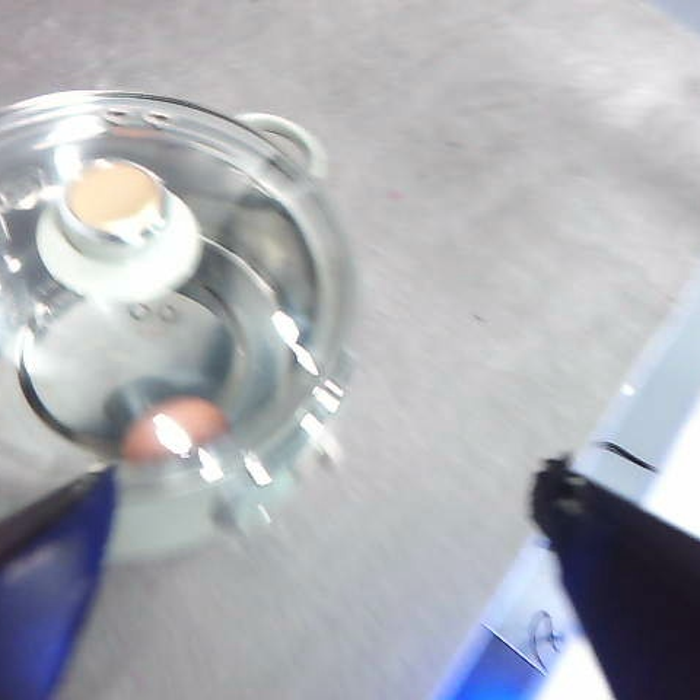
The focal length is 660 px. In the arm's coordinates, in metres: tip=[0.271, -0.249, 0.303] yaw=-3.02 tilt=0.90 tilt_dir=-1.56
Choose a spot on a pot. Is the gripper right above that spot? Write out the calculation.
Pot: pixel (185, 518)
Going straight down, the gripper lands at: (256, 655)
Gap right in the image ≈ -0.042 m
Gap up in the image ≈ 0.053 m
Image right, in the arm's axes = (cos(yaw), sin(yaw)) = (cos(-3.02), sin(-3.02)) = (-0.993, -0.121)
Image up, in the arm's axes = (-sin(yaw), cos(yaw)) = (0.121, -0.993)
Move = gap right × image right + gap up × image up = -0.042 × (-0.993, -0.121) + 0.053 × (0.121, -0.993) = (0.048, -0.048) m
Goal = tip + move = (0.271, -0.249) + (0.048, -0.048) = (0.319, -0.297) m
Distance to move = √(0.048² + (-0.048)²) = 0.068 m
Lined up (within 0.02 m)? 0.068 ≥ 0.02, so no
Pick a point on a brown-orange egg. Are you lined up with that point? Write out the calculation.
Brown-orange egg: pixel (174, 428)
Going straight down, the gripper lands at: (256, 655)
Gap right in the image ≈ -0.055 m
Gap up in the image ≈ 0.105 m
Image right, in the arm's axes = (cos(yaw), sin(yaw)) = (cos(-3.02), sin(-3.02)) = (-0.993, -0.121)
Image up, in the arm's axes = (-sin(yaw), cos(yaw)) = (0.121, -0.993)
Move = gap right × image right + gap up × image up = -0.055 × (-0.993, -0.121) + 0.105 × (0.121, -0.993) = (0.067, -0.098) m
Goal = tip + move = (0.271, -0.249) + (0.067, -0.098) = (0.338, -0.347) m
Distance to move = √(0.067² + (-0.098)²) = 0.119 m
Lined up (within 0.02 m)? 0.119 ≥ 0.02, so no
